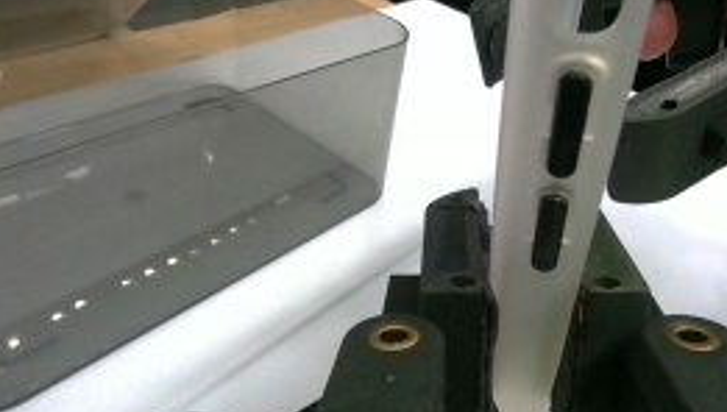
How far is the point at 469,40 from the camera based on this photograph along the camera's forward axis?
1.836ft

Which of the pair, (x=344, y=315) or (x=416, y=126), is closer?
(x=344, y=315)

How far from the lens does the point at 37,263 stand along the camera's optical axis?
21.4cm

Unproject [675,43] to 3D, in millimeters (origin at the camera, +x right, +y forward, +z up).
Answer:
(99, 182, 52)

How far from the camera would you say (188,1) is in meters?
0.40

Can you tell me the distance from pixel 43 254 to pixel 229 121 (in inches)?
3.06

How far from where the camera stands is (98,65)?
0.39 m

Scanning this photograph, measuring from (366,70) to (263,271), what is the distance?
0.11 meters

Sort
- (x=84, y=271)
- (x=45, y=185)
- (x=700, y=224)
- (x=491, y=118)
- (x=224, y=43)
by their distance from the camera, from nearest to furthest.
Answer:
(x=45, y=185)
(x=84, y=271)
(x=700, y=224)
(x=224, y=43)
(x=491, y=118)

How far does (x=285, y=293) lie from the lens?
29.3cm

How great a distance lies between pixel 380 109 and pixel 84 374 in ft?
0.57

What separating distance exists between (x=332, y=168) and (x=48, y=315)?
0.443 ft

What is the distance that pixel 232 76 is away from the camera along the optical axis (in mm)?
429

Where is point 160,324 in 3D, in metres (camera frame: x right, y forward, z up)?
(-0.085, 0.271, -0.051)

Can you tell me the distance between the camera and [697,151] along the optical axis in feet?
0.39

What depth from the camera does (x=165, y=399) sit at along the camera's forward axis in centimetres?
24.5

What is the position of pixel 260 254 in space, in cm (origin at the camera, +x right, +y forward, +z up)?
(-4.7, 29.7, -2.3)

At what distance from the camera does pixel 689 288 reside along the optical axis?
12.53 inches

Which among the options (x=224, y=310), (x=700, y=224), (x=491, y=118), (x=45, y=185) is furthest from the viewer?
(x=491, y=118)

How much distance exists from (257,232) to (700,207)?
11.36 inches

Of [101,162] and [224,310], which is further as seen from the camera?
[224,310]

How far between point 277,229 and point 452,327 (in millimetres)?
226

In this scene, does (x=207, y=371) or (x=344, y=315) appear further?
(x=344, y=315)
